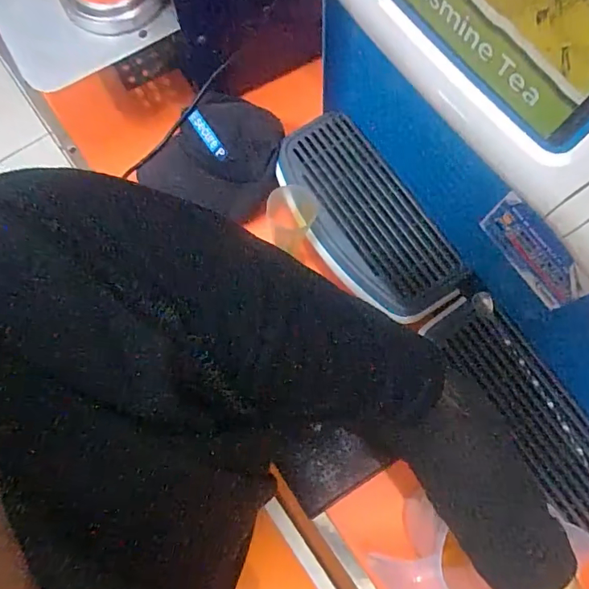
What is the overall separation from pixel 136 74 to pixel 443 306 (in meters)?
0.474

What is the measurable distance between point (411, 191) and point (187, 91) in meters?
0.329

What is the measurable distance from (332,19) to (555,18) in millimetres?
354

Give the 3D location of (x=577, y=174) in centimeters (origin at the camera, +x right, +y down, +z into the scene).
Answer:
(11.4, -4.8, 18.9)

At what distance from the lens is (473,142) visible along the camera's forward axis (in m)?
0.234

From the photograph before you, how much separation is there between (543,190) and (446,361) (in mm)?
309

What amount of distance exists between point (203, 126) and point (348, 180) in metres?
0.188

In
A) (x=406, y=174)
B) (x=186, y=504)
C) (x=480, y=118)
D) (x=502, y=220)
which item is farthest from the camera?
(x=406, y=174)

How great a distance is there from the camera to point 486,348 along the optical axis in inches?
19.02

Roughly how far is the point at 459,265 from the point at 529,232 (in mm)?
122

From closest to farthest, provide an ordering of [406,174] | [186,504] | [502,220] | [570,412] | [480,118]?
[480,118] < [186,504] < [502,220] < [570,412] < [406,174]

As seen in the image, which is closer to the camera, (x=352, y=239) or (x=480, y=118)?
(x=480, y=118)

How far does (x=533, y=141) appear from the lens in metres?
0.198

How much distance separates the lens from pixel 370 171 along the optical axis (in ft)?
1.743

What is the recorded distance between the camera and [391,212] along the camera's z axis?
0.526 metres

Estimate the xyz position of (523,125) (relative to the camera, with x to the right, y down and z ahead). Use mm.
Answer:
(96, -71, 197)

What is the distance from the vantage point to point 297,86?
2.252ft

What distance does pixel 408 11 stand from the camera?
209 millimetres

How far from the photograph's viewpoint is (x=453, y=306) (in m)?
0.498

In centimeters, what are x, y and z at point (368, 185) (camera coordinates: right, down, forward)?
(8.4, -12.3, 52.9)

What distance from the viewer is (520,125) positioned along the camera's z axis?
198mm

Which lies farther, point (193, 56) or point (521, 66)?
point (193, 56)

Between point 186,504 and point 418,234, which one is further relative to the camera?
point 418,234
